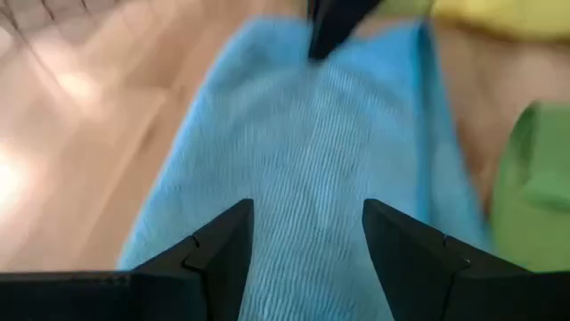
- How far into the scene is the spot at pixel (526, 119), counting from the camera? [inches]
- 6.4 in
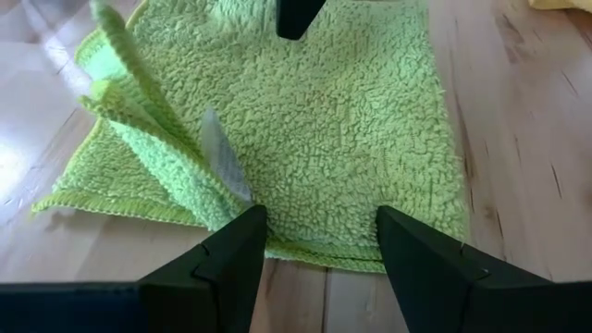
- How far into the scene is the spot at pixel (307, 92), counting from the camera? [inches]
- 5.6 in
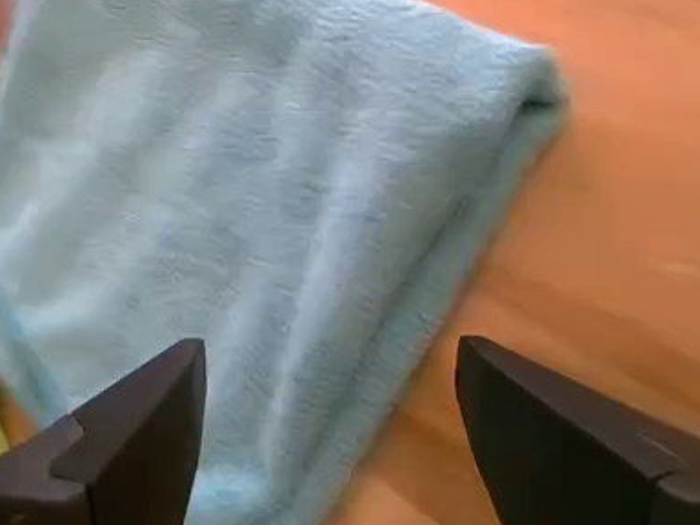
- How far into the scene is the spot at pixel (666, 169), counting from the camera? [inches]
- 4.6 in
